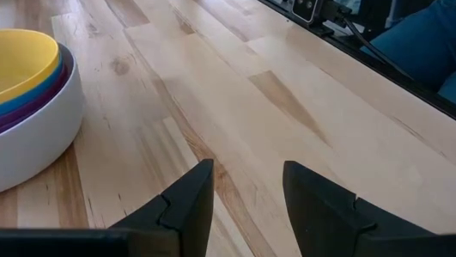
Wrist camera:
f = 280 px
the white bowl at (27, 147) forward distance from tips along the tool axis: 7.0 centimetres.
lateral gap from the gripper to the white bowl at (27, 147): 14.2 centimetres to the left.
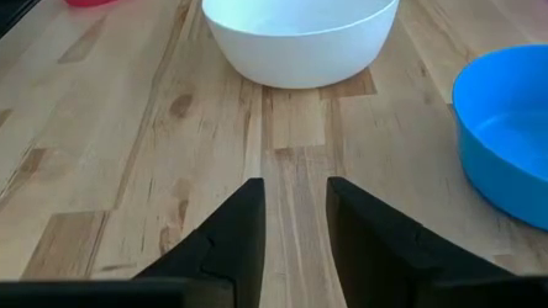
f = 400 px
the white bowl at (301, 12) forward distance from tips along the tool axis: 31.6 centimetres.
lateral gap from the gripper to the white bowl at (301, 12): 3.2 centimetres to the right.
